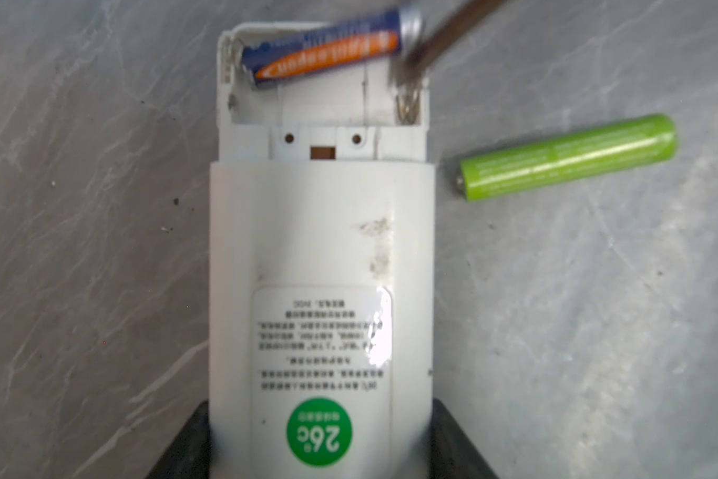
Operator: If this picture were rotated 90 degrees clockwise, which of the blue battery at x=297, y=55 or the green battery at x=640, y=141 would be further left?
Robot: the green battery
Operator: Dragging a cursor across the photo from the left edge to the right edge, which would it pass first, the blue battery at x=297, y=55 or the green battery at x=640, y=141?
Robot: the blue battery
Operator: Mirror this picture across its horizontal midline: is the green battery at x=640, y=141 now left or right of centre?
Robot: right
